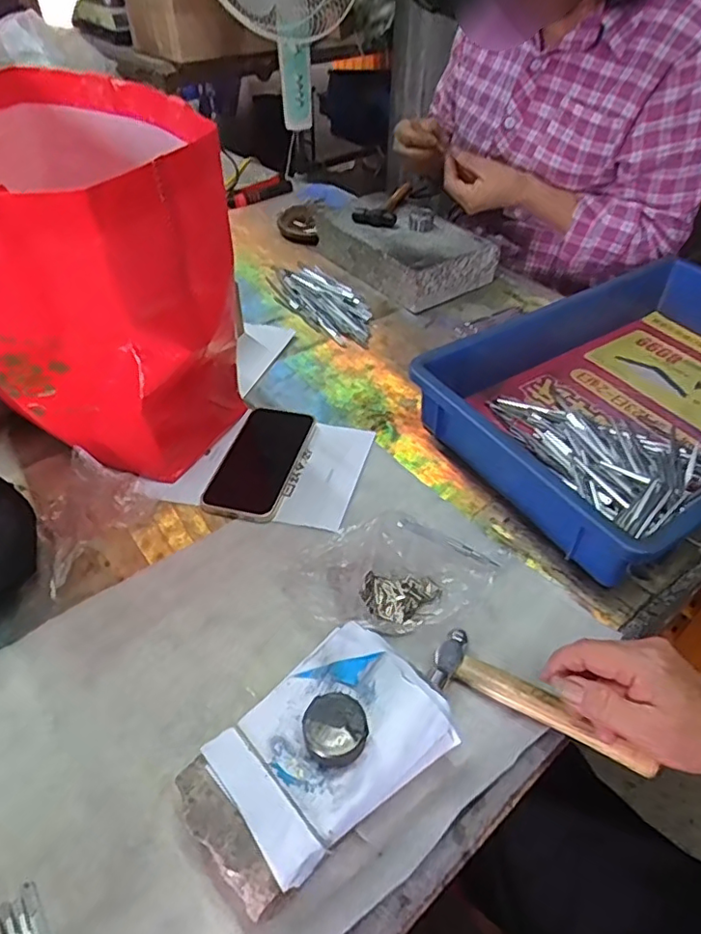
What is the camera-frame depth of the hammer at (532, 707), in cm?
40.8
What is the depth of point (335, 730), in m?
0.351
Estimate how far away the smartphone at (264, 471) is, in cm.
59.2
